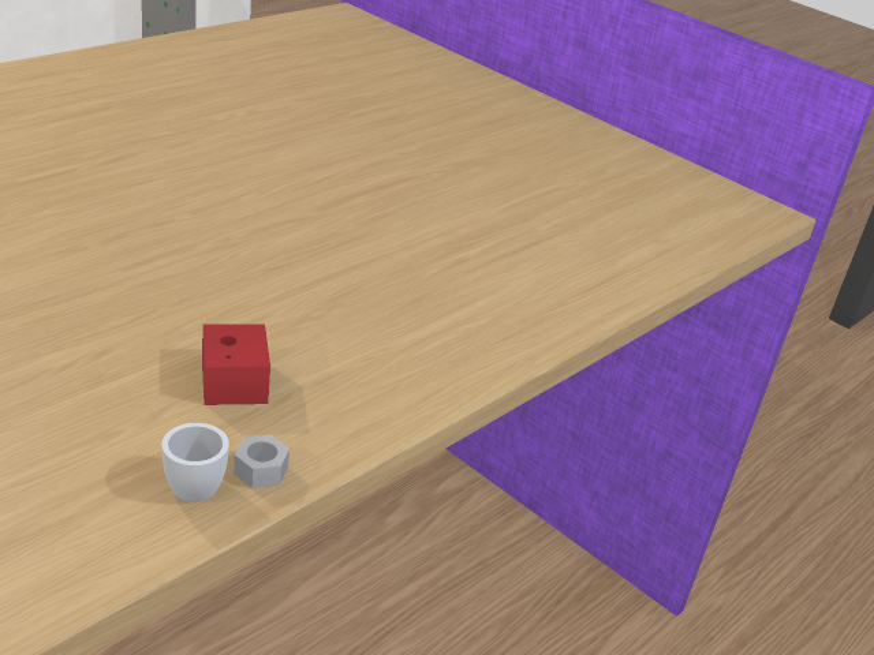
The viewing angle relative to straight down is 57°.
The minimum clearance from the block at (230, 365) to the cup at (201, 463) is 3.1 inches.
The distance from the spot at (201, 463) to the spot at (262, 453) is 3.2 inches.
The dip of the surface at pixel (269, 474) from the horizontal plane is 88°.
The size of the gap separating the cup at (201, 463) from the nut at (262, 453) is 0.4 inches.
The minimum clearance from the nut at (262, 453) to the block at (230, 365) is 2.6 inches.
